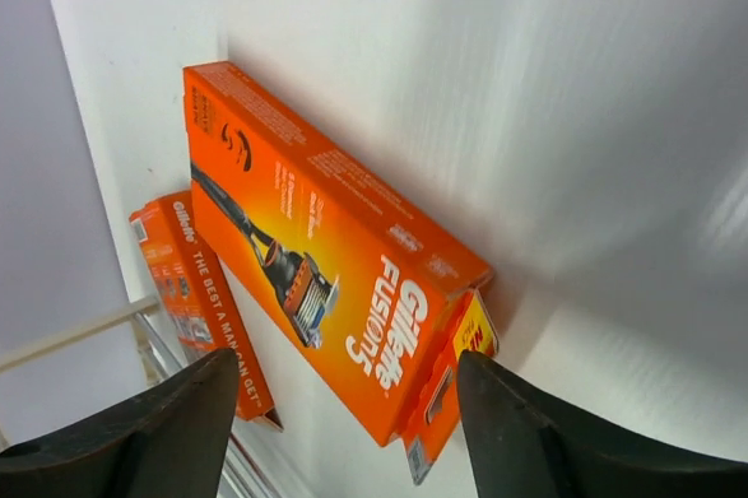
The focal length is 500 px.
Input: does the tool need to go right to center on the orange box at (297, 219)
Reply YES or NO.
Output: NO
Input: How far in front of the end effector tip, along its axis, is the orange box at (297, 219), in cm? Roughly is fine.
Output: Around 7 centimetres to go.
